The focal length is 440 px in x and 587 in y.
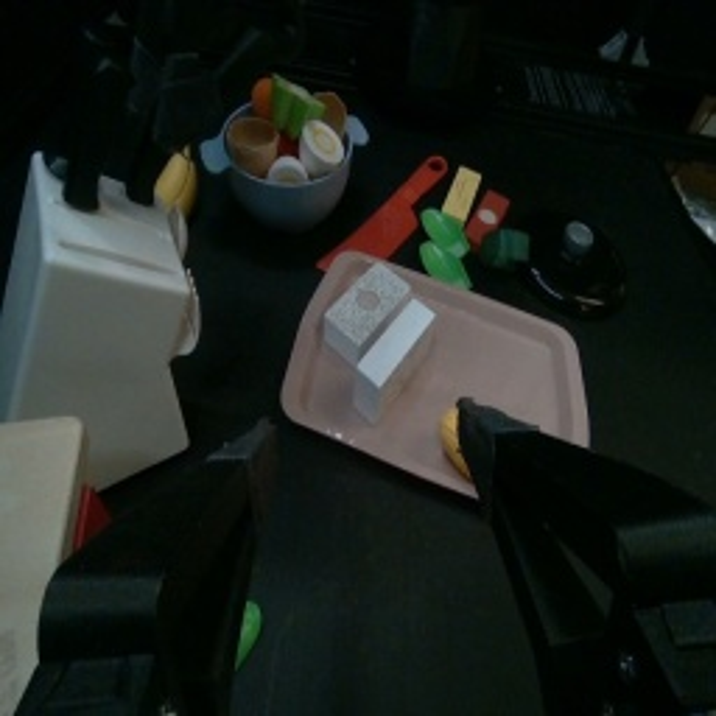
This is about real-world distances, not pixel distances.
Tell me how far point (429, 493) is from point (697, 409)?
226mm

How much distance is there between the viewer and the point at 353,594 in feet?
0.791

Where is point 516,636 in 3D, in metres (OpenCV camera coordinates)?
(0.086, 0.113, 0.239)

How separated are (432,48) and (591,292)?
0.914 feet

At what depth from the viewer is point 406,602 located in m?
0.242

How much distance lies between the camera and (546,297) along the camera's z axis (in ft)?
1.203

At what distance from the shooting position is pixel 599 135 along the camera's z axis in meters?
0.520

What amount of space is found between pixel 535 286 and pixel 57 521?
0.349 meters

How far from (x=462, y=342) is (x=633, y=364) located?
14.0cm

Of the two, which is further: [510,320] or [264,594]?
[510,320]

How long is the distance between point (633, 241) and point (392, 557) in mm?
350

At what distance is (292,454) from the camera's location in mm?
278

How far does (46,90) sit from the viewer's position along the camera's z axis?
443 millimetres

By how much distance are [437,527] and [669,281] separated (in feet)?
1.012

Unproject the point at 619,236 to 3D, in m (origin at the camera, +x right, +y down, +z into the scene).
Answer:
(0.257, -0.093, 0.430)

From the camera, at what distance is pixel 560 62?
0.606 metres

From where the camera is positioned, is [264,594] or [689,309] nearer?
[264,594]

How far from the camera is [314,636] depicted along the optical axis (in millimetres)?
229

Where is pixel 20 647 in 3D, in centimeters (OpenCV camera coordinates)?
(-9.5, 6.0, 12.2)

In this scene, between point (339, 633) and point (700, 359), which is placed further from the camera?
point (700, 359)

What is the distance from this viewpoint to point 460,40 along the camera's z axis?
1.598 feet
